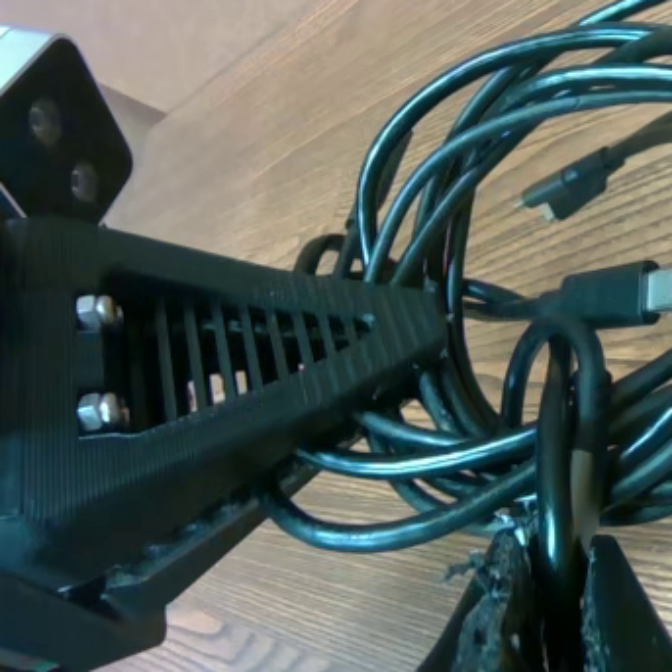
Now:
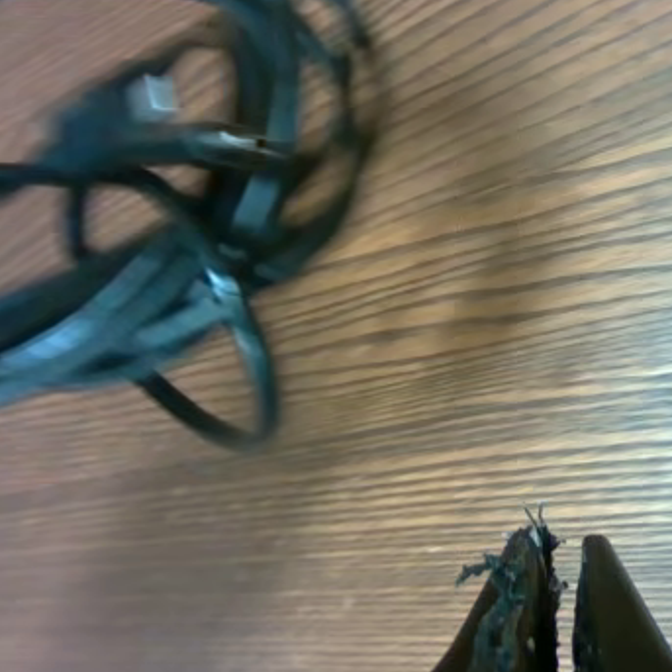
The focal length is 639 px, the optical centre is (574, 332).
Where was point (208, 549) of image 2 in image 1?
hidden
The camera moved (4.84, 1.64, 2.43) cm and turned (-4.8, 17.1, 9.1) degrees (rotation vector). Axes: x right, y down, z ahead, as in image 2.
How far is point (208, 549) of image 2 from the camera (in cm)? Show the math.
Same point in image 1: hidden, so can't triangulate
Depth ≈ 25.7 cm
